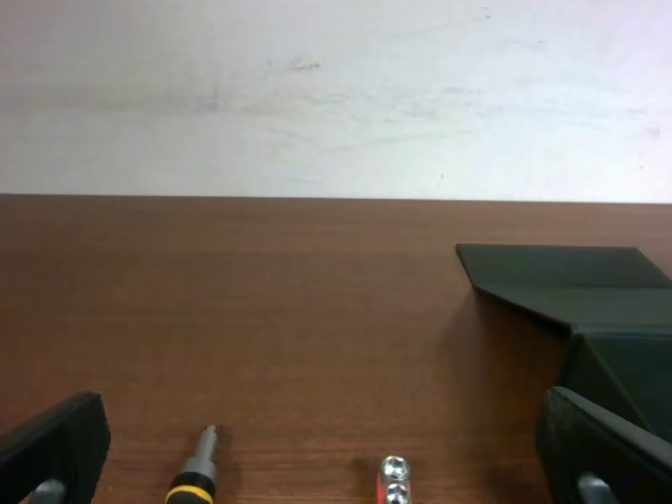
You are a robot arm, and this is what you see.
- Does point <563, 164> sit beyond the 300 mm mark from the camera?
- yes
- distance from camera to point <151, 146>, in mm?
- 601 mm
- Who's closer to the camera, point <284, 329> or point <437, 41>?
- point <284, 329>
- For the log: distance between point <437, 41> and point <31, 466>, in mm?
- 579 mm
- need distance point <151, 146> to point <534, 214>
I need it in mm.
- 516 mm
